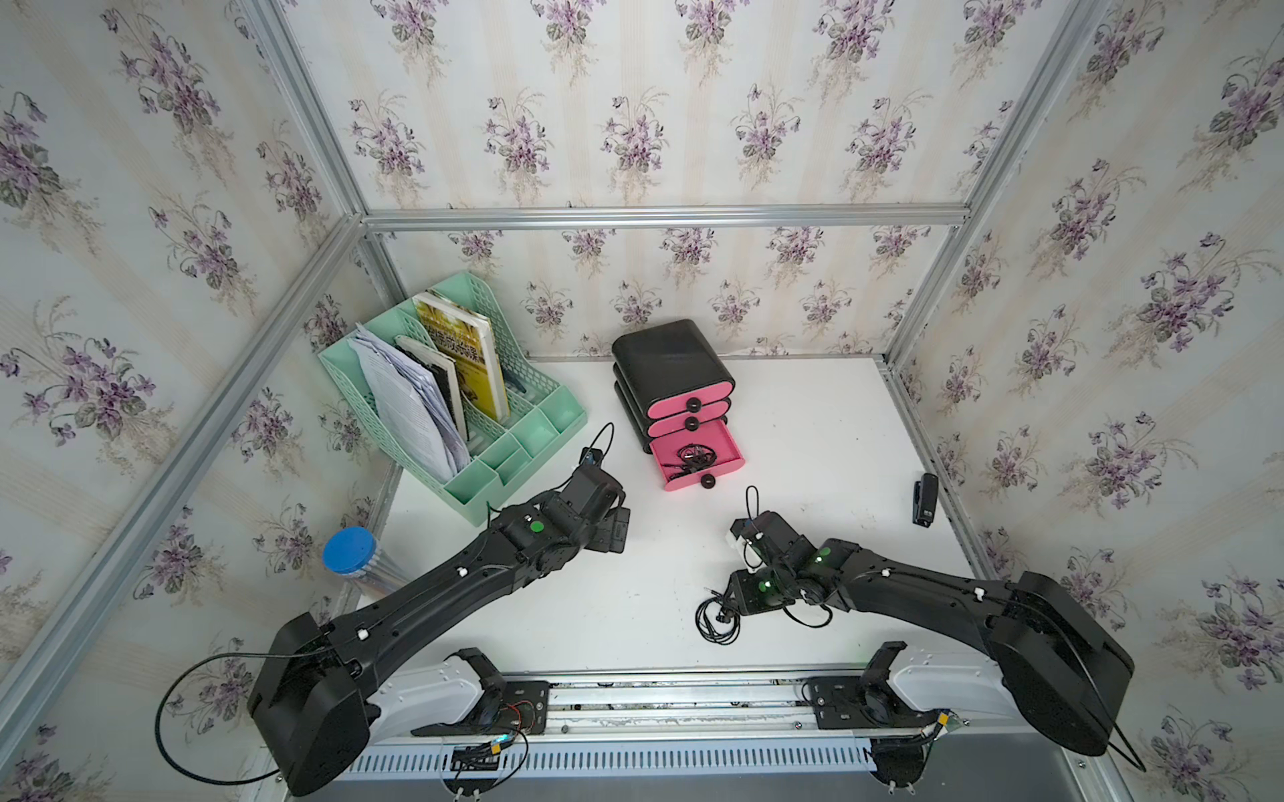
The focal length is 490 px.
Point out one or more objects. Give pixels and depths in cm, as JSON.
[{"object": "pink top drawer", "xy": [666, 408], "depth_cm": 92.9}, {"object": "white paper stack", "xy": [420, 421], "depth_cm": 86.2}, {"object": "blue lid container", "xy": [360, 559], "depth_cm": 70.3}, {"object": "black white notebook", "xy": [443, 369], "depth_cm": 91.8}, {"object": "black stapler", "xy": [925, 489], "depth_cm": 95.6}, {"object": "black drawer cabinet", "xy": [653, 362], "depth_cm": 99.7}]
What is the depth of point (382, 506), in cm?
102.9
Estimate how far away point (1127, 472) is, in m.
0.690
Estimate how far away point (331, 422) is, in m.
0.905
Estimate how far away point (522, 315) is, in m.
1.175
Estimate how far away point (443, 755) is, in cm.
71.8
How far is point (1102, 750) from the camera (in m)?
0.407
